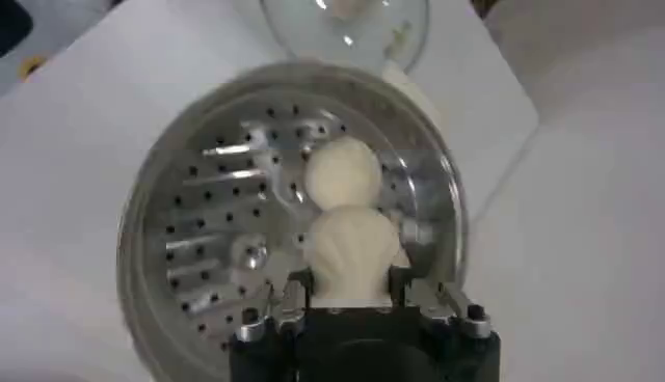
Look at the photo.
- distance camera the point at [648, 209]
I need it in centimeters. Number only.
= 42.8
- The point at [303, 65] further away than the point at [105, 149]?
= No
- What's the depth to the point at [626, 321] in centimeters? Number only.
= 39.3
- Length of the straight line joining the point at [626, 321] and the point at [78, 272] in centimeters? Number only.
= 63.8
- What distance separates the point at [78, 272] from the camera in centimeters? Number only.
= 38.2
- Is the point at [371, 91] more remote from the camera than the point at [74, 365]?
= No
